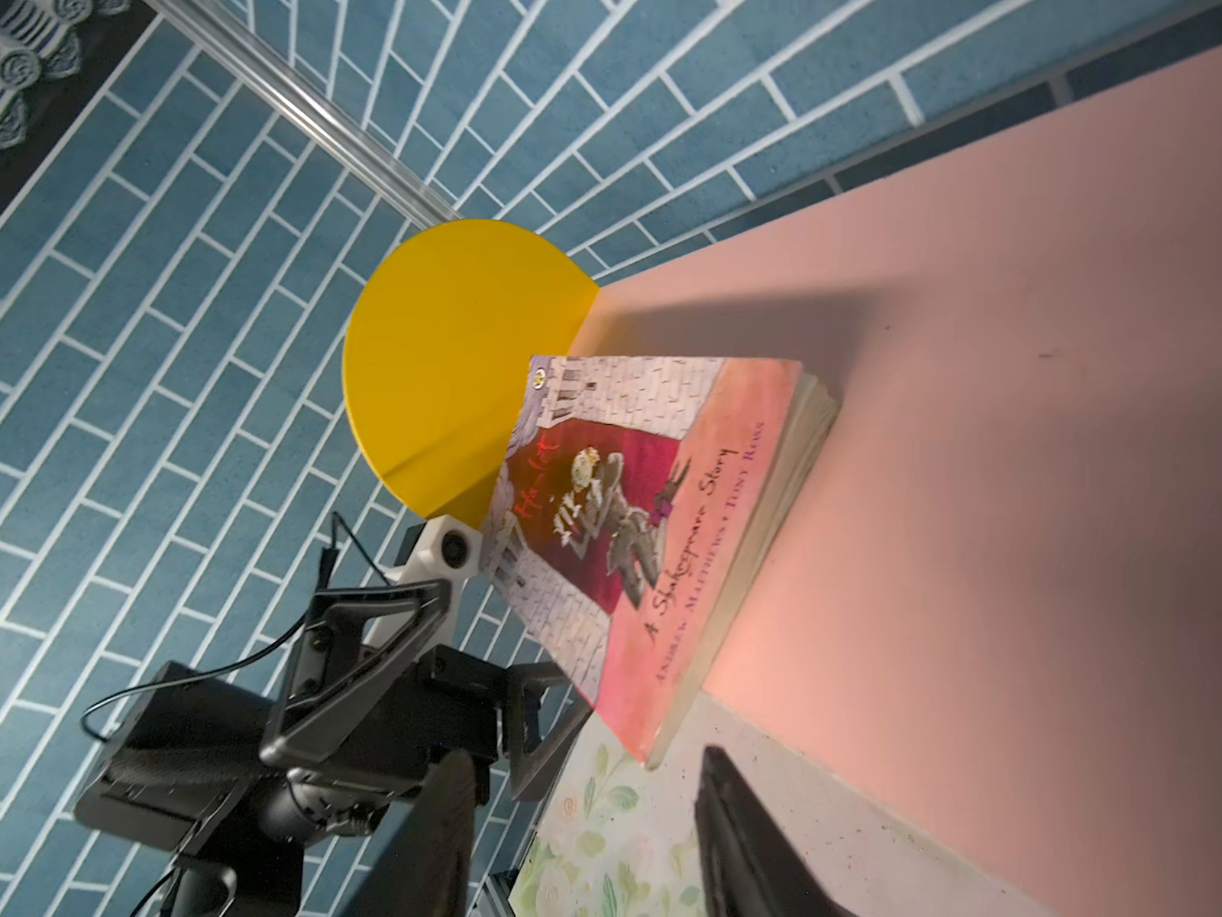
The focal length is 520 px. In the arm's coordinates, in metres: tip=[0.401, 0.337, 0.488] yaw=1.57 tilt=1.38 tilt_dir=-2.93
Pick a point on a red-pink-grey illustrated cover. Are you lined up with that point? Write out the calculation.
Red-pink-grey illustrated cover: at (641, 447)
Where the gripper would land if lowered vertically: (777, 850)
Gap right in the image ≈ -0.012 m
Gap up in the image ≈ 0.139 m
Image right, in the arm's axes = (cos(yaw), sin(yaw)) = (cos(1.57), sin(1.57)) = (0.001, 1.000)
Image up, in the arm's axes = (-sin(yaw), cos(yaw)) = (-1.000, 0.001)
Move = gap right × image right + gap up × image up = -0.012 × (0.001, 1.000) + 0.139 × (-1.000, 0.001) = (-0.139, -0.012) m
Target = tip + move = (0.401, 0.337) + (-0.139, -0.012) = (0.262, 0.325) m
Length of the move = √((-0.139)² + (-0.012)²) = 0.140 m
Lined up (within 0.02 m)? 0.140 ≥ 0.02, so no
